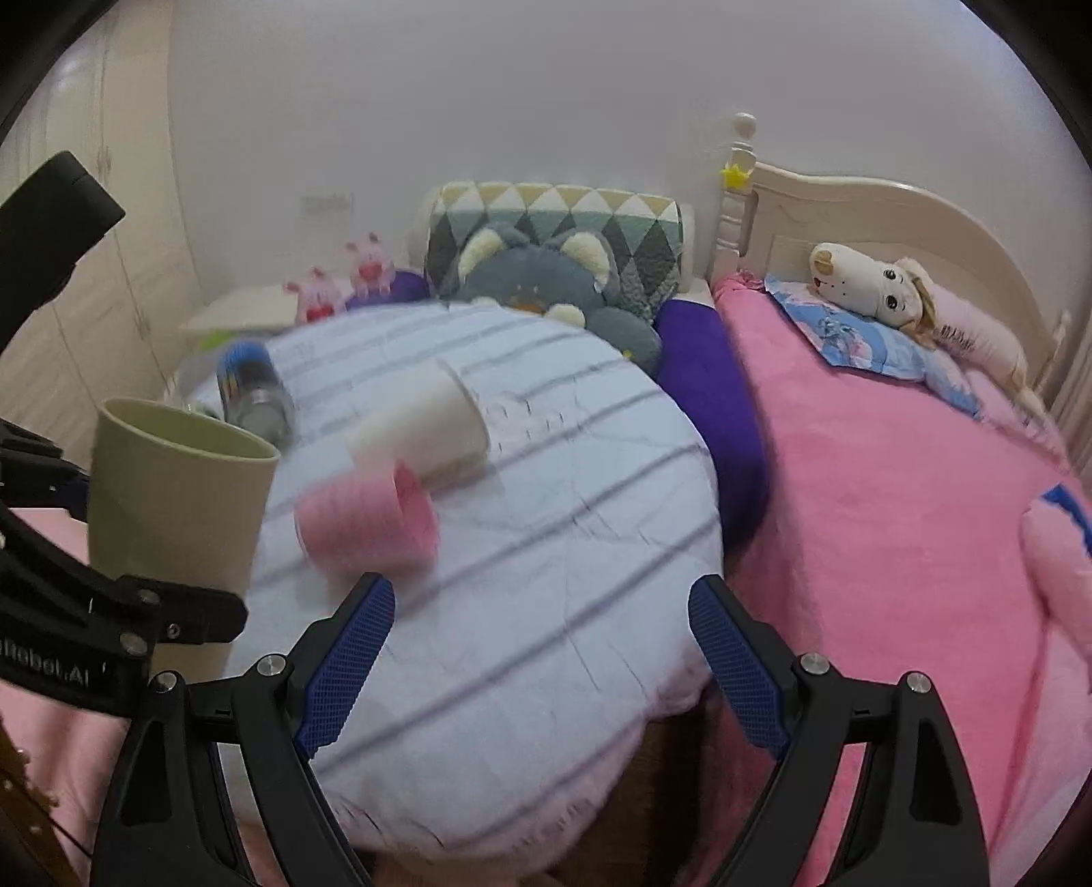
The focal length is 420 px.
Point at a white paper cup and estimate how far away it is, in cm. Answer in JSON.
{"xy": [434, 429], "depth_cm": 26.0}
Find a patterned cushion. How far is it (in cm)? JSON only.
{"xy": [642, 226], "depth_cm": 89.7}
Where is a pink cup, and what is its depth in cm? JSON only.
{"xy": [373, 518], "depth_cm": 20.2}
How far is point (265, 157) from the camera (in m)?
0.982
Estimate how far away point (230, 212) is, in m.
1.153
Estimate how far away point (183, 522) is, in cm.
8.5
